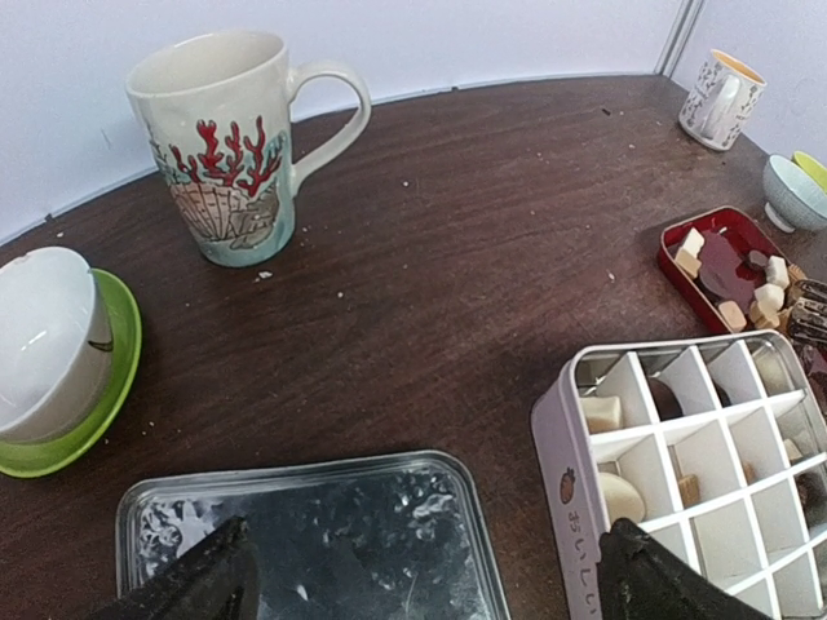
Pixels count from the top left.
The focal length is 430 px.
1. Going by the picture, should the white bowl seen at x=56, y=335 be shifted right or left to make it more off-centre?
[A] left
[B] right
[A]
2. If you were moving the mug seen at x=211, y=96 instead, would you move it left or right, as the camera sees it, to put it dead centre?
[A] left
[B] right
[B]
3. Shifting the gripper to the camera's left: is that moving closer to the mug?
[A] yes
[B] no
[A]
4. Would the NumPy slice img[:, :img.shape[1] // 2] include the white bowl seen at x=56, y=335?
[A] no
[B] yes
[B]
